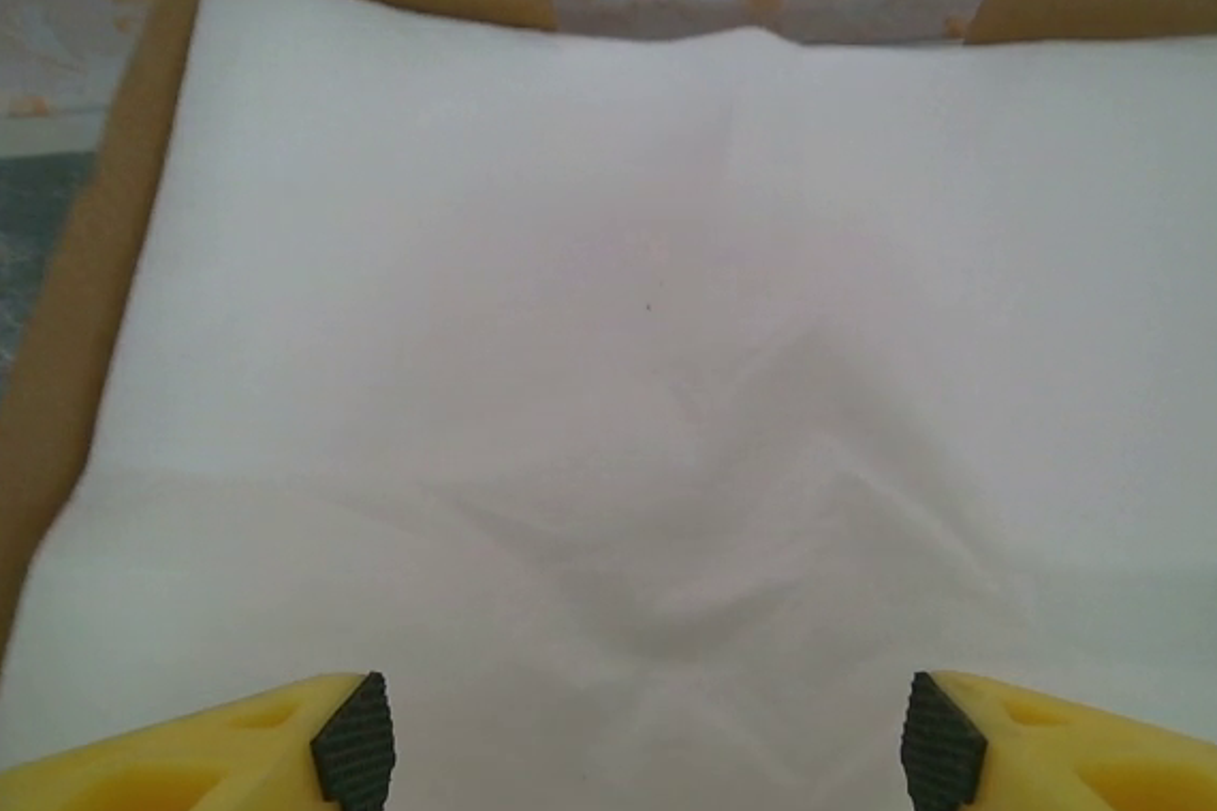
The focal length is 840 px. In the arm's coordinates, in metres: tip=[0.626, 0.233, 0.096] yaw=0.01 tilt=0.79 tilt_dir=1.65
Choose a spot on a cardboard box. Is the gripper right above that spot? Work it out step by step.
Cardboard box: pixel (58, 383)
Where the gripper would land: (658, 705)
Offset right in the picture: about -0.094 m
Offset up in the picture: about 0.048 m
Picture right, in the arm's axes = (cos(yaw), sin(yaw)) = (cos(0.01), sin(0.01)) = (1.000, 0.010)
Picture up, in the arm's axes = (-sin(yaw), cos(yaw)) = (-0.010, 1.000)
Move = offset right * picture right + offset up * picture up = -0.094 * (1.000, 0.010) + 0.048 * (-0.010, 1.000) = (-0.094, 0.047) m
Goal = tip + move = (0.626, 0.233) + (-0.094, 0.047) = (0.532, 0.280) m
Length of the move = sqrt((-0.094)^2 + 0.047^2) = 0.105 m
Lined up (within 0.02 m)? 0.105 >= 0.02, so no
